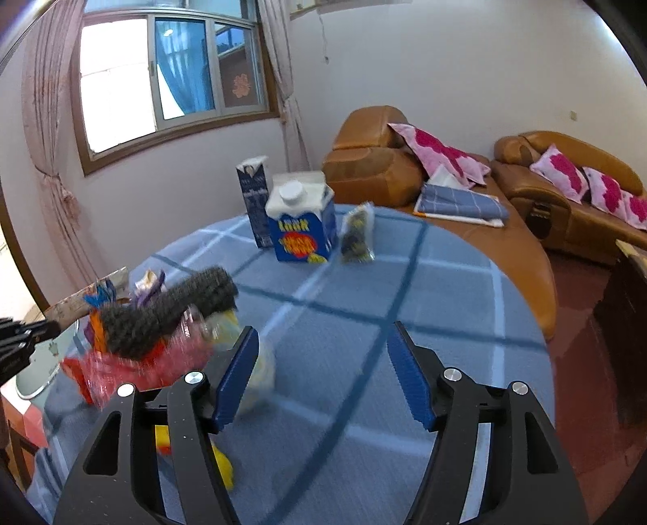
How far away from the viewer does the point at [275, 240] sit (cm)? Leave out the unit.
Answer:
32.9
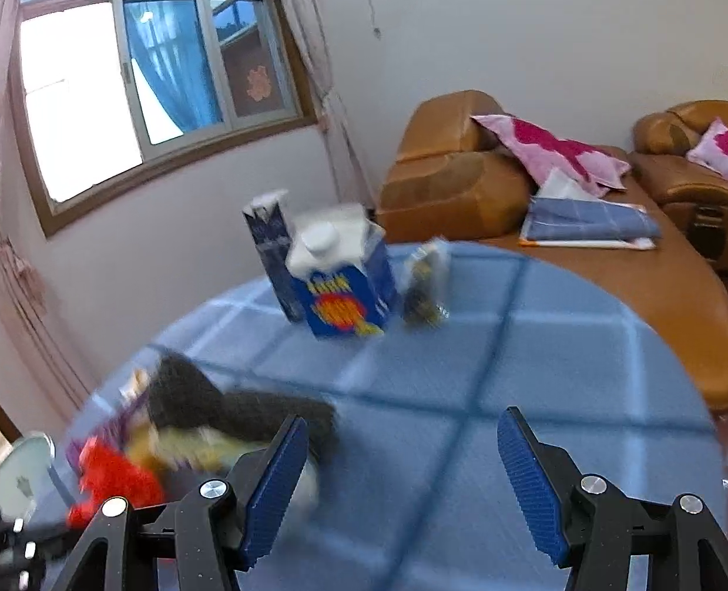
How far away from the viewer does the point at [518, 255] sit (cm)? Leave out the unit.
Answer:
37.3
